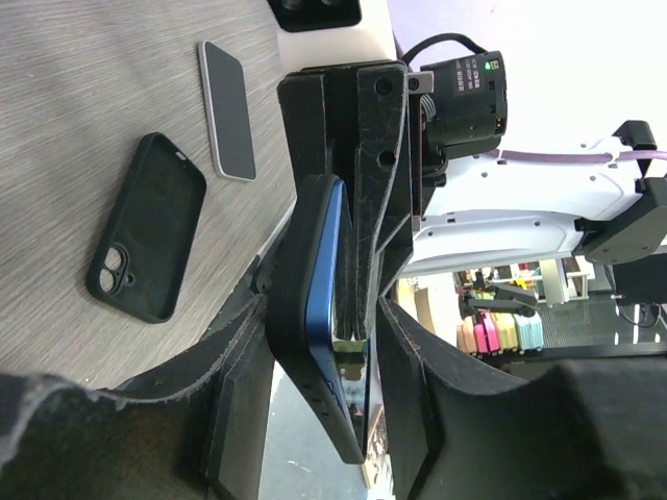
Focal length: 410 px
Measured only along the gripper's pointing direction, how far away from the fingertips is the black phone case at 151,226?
5.7 in
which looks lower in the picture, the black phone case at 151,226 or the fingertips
the fingertips
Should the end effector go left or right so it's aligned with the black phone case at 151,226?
left
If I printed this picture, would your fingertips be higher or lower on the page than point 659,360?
higher
